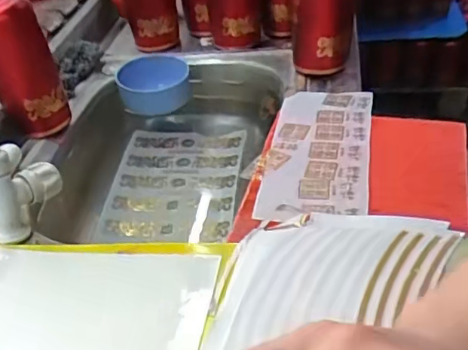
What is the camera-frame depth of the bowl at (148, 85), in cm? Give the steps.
Edge pixels: (116, 83), (189, 83)
Actual size across the line of sight ≈ 11.2 cm
Size in the image = 189 - 116 = 73 px
Focal length ≈ 530 px
Distance from the camera = focal length × actual size / size in the image = 530 × 11.2 / 73 = 81.3 cm
